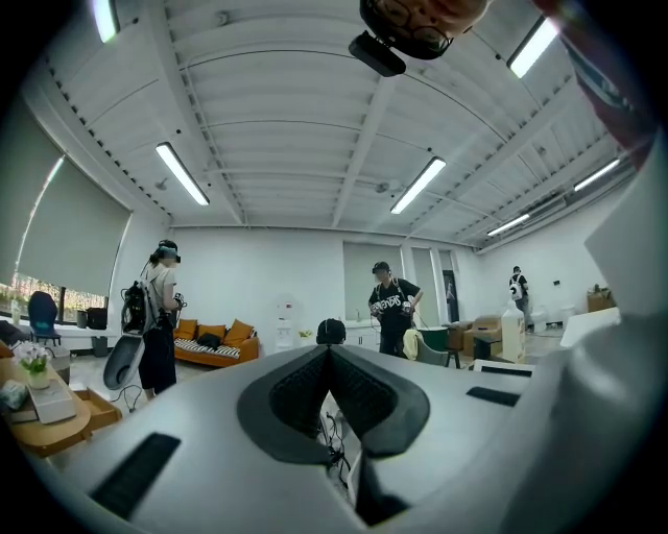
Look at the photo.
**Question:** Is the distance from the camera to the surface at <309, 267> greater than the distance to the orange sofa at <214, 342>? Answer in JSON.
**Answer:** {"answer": true}

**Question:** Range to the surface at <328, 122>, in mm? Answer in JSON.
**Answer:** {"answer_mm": 1297}

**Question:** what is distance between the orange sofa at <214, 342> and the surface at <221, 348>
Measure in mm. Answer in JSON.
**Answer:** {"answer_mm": 158}

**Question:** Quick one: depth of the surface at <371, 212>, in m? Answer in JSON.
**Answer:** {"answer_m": 2.948}

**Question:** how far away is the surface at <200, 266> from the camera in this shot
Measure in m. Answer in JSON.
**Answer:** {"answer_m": 2.632}

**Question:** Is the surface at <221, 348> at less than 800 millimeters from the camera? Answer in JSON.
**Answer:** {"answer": false}

